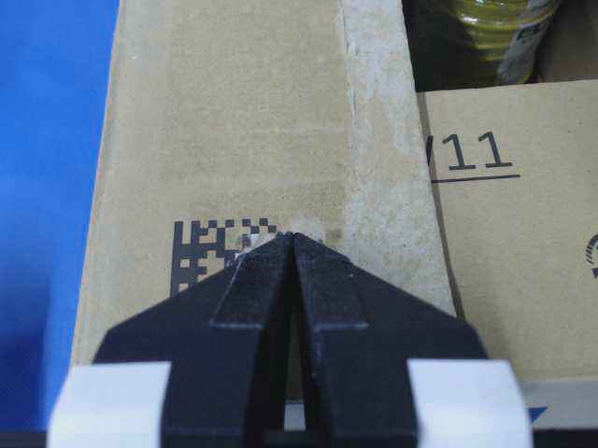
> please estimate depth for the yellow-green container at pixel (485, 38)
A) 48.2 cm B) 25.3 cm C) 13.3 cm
B
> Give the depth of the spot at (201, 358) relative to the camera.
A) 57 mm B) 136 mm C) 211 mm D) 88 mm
D
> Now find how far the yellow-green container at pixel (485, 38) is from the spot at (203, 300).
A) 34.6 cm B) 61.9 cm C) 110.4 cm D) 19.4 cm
D
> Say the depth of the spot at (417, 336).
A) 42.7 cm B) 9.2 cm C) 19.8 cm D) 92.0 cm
B
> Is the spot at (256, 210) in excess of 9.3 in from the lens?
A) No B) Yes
A
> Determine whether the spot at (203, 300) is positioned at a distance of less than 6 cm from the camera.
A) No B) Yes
A
